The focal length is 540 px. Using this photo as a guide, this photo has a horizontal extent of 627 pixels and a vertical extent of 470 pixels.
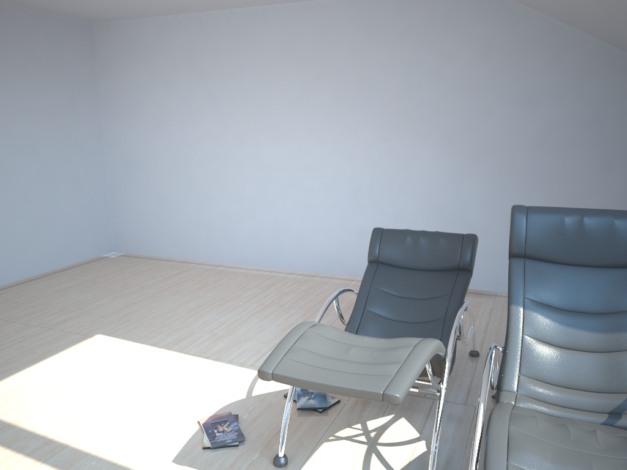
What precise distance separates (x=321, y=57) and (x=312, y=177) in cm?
126

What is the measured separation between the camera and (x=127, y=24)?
649 cm

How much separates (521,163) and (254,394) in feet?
10.8

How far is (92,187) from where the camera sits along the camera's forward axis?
6.85 m

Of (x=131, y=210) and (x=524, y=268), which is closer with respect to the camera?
(x=524, y=268)

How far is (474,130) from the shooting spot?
17.1 feet

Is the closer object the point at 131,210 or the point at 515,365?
the point at 515,365

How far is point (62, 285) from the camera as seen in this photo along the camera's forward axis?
591 centimetres

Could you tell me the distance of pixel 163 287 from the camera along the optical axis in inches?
229

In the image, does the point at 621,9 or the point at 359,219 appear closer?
the point at 621,9

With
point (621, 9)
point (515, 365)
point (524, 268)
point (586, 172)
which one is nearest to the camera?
point (515, 365)

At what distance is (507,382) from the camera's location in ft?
8.71

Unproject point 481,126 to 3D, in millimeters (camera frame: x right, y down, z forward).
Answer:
(1601, -1035, 5172)

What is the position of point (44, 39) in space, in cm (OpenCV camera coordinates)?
(-300, -218, 605)

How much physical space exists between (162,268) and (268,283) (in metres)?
1.49

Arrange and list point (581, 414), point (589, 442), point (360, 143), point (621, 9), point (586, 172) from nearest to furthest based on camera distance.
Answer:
point (589, 442) < point (581, 414) < point (621, 9) < point (586, 172) < point (360, 143)

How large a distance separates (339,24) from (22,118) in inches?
139

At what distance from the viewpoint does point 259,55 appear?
5.91 m

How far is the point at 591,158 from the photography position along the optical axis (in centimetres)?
487

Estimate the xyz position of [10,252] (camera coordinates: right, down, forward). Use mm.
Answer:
(-3261, 188, 5849)

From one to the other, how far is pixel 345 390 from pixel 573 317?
133 centimetres

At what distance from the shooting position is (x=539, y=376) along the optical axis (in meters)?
2.66

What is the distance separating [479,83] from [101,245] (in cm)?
499
